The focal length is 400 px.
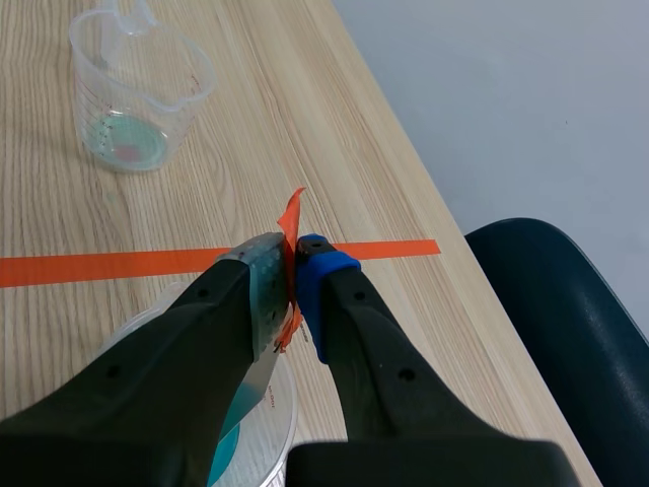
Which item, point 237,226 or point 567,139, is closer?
point 237,226

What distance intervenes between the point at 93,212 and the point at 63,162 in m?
0.046

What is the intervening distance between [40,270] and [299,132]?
0.295 meters

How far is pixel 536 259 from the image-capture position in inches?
19.56

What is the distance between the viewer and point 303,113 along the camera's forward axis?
1.574 feet

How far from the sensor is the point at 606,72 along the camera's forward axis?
0.794 meters

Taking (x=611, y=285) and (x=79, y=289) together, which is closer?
(x=79, y=289)

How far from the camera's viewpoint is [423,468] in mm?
43

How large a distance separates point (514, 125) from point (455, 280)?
62.0 centimetres

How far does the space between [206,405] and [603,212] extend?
1.200 m

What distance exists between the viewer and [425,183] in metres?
0.540

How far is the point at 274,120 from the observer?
1.454ft

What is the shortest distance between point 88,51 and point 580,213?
3.715 ft

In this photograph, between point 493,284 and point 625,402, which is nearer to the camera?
point 625,402

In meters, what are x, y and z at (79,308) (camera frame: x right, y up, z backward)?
(-0.151, -0.041, -0.237)

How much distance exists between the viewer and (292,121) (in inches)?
18.08

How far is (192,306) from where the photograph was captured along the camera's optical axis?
84 millimetres

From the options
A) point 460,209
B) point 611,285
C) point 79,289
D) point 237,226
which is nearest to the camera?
point 79,289

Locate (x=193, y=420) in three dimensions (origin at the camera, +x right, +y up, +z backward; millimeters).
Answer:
(-27, -35, -76)

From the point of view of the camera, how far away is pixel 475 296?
455 millimetres

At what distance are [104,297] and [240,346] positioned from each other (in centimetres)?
18.8

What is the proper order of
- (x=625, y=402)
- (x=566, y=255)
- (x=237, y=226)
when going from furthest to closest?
(x=566, y=255), (x=625, y=402), (x=237, y=226)

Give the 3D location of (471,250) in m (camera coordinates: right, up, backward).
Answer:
(0.191, -0.012, -0.540)
